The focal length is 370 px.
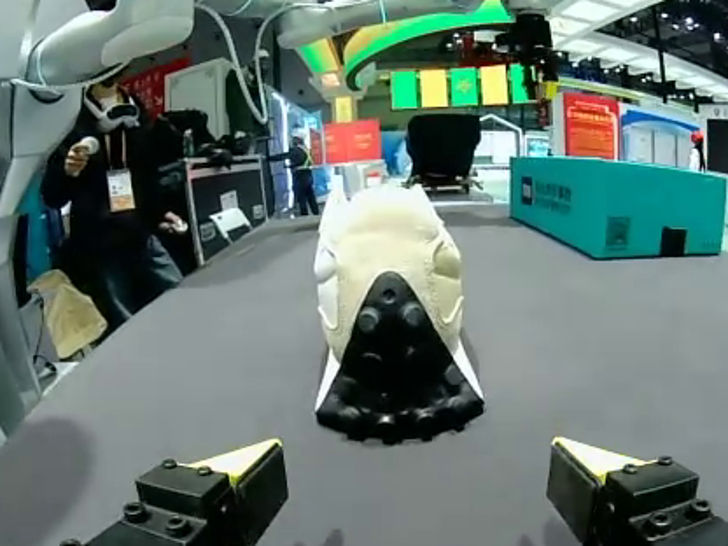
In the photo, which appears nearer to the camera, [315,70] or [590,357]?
[590,357]

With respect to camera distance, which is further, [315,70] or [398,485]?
[315,70]

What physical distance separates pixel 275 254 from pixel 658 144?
811.1cm

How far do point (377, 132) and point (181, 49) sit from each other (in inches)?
155.74

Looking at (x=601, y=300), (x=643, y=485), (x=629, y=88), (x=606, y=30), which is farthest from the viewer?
(x=629, y=88)

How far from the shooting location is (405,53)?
6638 mm

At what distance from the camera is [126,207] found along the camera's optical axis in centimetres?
117.3

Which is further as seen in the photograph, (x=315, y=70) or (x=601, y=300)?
(x=315, y=70)

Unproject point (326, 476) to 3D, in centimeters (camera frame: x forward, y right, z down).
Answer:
(15.8, -2.1, 9.6)

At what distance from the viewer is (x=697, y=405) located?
14.5 cm

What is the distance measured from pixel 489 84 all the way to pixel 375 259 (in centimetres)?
766.7

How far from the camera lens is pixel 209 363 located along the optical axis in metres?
0.283

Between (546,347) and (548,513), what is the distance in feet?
0.493

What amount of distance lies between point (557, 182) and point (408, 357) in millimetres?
505

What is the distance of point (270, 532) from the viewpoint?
12.7 cm

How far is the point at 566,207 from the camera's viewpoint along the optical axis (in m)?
0.511

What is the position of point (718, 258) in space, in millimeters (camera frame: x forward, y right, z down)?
(400, 570, -46)

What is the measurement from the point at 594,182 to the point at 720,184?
0.870 feet

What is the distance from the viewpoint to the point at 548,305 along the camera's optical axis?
0.316 meters

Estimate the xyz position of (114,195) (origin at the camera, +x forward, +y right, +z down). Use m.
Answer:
(1.101, -0.905, -0.301)

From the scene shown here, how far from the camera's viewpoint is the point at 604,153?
6.033 meters

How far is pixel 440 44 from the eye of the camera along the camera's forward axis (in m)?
6.294

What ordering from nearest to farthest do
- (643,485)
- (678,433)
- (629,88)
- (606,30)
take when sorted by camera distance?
(643,485), (678,433), (606,30), (629,88)
